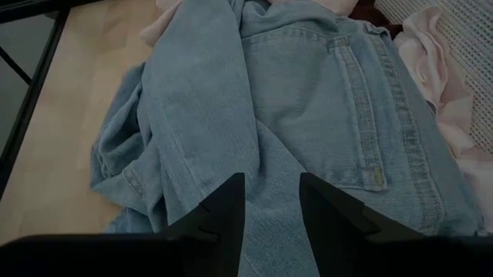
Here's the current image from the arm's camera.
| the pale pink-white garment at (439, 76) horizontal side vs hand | Right. |
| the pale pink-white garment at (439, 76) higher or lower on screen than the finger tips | Higher. |
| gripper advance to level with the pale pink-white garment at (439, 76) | 11.7 centimetres. |
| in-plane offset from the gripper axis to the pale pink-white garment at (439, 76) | 15.0 centimetres to the right, 3.3 centimetres up. |
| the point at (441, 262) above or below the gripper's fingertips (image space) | Below. |
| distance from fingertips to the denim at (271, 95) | 10.8 centimetres. |
